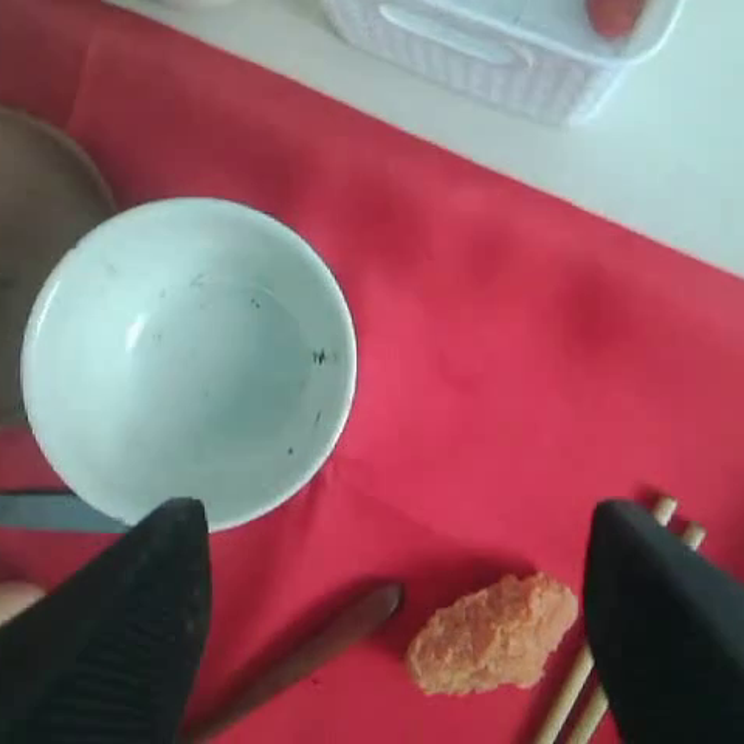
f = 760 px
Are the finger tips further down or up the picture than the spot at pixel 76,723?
The finger tips are further up in the picture.

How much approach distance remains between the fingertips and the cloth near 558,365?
Something like 7.7 in.

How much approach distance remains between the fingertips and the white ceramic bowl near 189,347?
Something like 8.4 in.

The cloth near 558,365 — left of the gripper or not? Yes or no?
no

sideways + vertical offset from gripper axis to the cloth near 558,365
To line the gripper up with the cloth near 558,365 in its own frame, it should move 2.7 in right and 1.9 in down.

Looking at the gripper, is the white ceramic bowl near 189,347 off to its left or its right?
Easy: left.

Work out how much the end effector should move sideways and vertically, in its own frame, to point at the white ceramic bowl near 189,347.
It's 3.5 in left and 1.8 in down in the gripper's frame.

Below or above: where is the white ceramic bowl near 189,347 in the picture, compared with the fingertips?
The white ceramic bowl near 189,347 appears above the fingertips in the picture.

